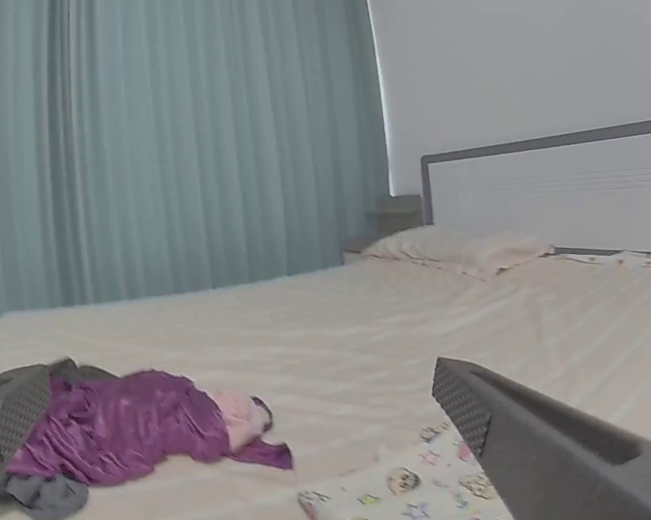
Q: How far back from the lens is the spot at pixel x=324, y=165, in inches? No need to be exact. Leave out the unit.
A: 85
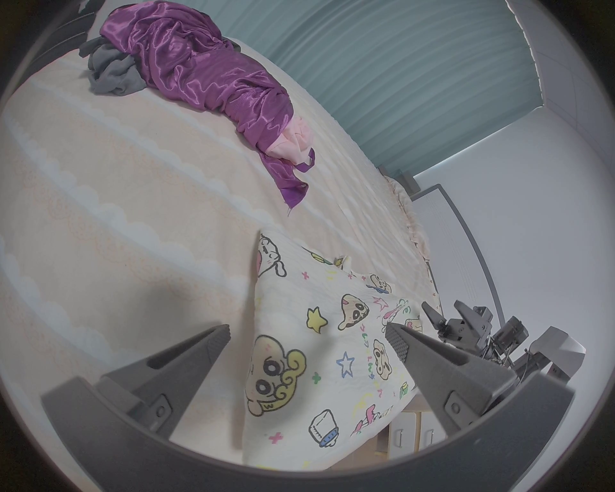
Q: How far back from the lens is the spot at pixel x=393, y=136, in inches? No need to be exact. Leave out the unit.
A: 51
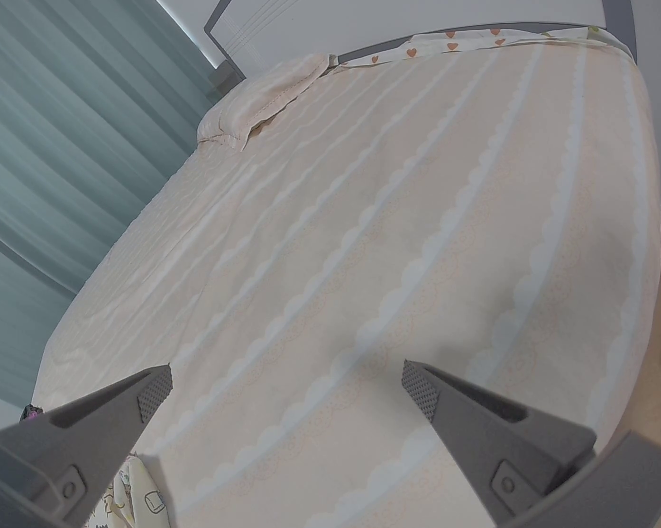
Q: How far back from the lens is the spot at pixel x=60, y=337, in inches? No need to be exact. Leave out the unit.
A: 27
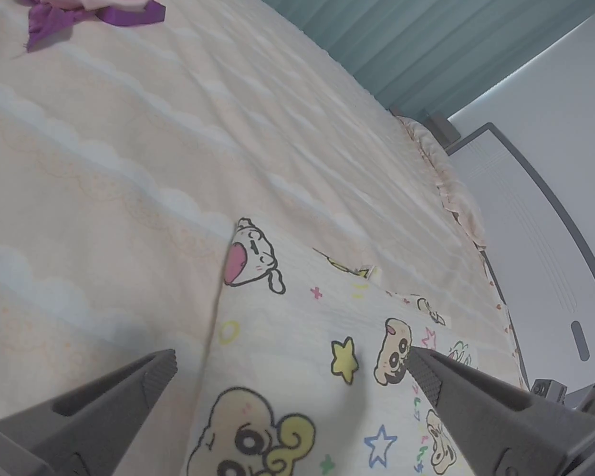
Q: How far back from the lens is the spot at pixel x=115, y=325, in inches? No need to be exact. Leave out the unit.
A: 3
